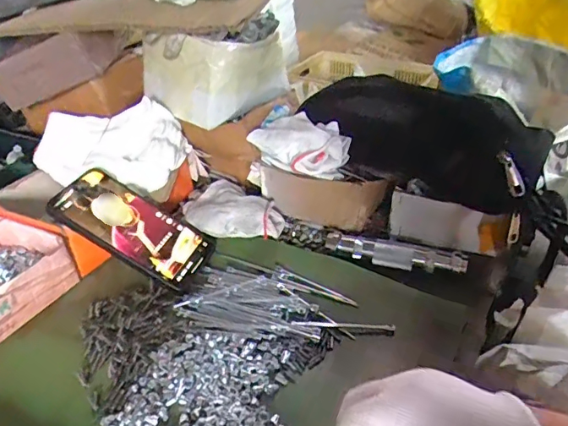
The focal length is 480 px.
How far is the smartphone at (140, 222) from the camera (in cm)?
49.1
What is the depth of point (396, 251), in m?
0.484
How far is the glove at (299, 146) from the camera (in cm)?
53.2
